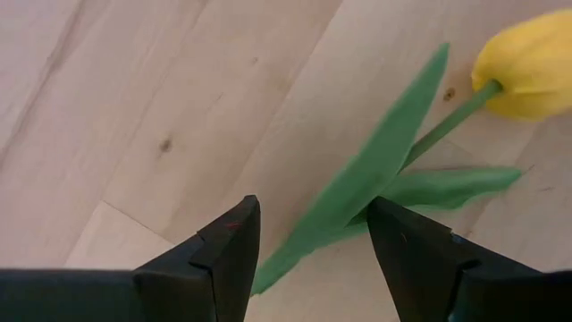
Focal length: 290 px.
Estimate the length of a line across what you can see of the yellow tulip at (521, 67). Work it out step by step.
True span ≈ 3.1 cm
Opposite edges: (521, 23), (521, 119)
Apparent span = 119 - 23 = 96 px
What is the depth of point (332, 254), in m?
0.121
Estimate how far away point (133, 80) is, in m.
0.120
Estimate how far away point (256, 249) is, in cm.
9.6
